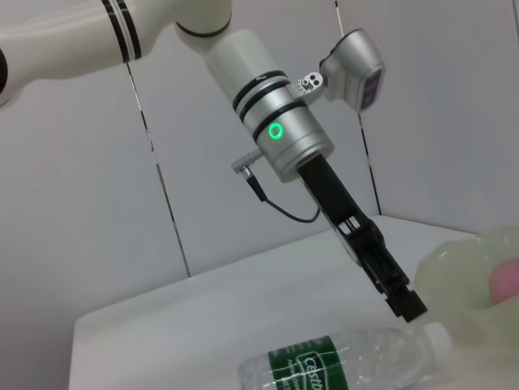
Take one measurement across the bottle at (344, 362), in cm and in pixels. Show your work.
True size ≈ 17.6 cm
Edge pixels: (237, 373), (450, 352)
Size in the image = √((450 − 237)² + (373 − 352)²) = 214 px
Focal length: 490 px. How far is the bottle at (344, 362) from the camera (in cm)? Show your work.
Depth = focal length × true size / size in the image = 490 × 17.6 / 214 = 40.3 cm
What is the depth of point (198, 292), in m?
0.811
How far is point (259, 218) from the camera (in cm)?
96.4
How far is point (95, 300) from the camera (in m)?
0.882
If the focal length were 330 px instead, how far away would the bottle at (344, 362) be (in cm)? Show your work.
Depth = focal length × true size / size in the image = 330 × 17.6 / 214 = 27.1 cm
